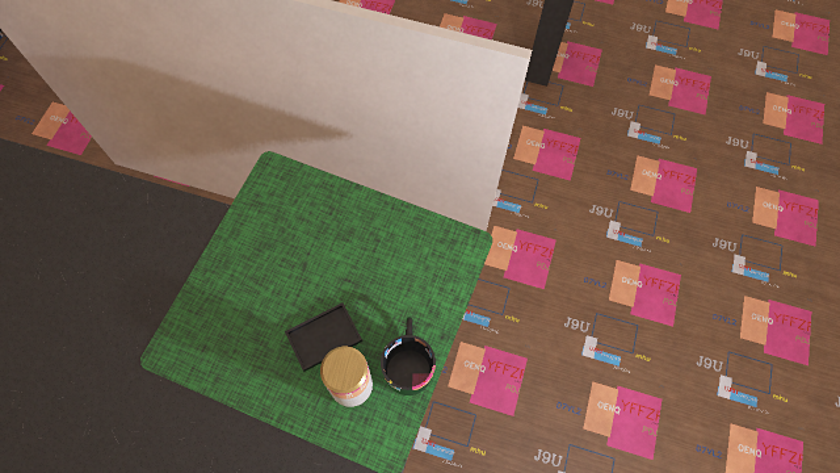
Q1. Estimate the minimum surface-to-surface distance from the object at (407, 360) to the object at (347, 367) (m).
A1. 0.02

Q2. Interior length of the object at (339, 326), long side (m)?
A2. 0.10

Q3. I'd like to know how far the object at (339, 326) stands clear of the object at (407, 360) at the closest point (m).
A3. 0.05

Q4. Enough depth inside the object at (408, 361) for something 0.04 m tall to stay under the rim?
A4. Yes

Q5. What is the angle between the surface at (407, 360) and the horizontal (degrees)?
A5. 0

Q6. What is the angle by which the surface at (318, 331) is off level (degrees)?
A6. 0

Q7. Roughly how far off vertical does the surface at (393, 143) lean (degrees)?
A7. 0

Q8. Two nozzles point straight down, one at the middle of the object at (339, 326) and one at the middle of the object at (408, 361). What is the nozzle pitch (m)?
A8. 0.15

